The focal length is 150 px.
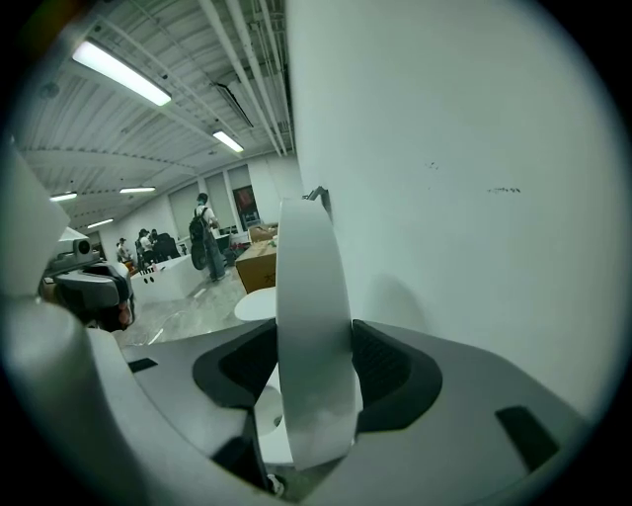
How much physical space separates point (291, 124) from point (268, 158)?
2.043 m

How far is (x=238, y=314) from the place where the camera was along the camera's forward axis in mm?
886

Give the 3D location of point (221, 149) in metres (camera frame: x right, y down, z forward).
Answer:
(-2.347, -2.484, 2.934)

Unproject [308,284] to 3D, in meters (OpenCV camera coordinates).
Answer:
(-0.005, 0.023, 0.097)

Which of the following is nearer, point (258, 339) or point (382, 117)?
point (258, 339)

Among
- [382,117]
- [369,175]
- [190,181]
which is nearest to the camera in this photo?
[382,117]

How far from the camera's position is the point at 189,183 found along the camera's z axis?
3.728 meters

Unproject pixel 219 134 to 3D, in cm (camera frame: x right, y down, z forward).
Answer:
(-172.9, -205.9, 200.3)

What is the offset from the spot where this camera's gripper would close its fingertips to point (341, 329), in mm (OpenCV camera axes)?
(24, 1, -13)

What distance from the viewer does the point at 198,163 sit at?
314.2 cm

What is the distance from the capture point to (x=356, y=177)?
0.294 m

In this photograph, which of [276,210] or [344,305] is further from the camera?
[276,210]

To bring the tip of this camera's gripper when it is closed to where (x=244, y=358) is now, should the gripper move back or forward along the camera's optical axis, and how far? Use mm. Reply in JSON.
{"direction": "back", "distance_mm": 48}

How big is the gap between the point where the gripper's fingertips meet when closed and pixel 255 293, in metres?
1.156

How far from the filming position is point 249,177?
4.168 m

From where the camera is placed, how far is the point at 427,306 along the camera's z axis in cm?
15.3

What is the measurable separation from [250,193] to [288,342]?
503.8 cm

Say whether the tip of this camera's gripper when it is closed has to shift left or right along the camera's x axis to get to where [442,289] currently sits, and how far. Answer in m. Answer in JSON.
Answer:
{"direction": "right", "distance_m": 0.140}

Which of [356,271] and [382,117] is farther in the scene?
[356,271]

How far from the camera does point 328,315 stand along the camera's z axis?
94mm

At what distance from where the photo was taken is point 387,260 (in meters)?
0.244

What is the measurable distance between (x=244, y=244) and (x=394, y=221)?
13.039 feet

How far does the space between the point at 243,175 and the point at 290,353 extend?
5216 mm

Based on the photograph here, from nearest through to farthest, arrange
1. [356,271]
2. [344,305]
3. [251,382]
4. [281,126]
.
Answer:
1. [251,382]
2. [344,305]
3. [356,271]
4. [281,126]

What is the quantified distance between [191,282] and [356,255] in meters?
3.031

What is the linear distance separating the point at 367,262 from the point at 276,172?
4620 mm

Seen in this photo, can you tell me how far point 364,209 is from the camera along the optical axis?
0.296 m
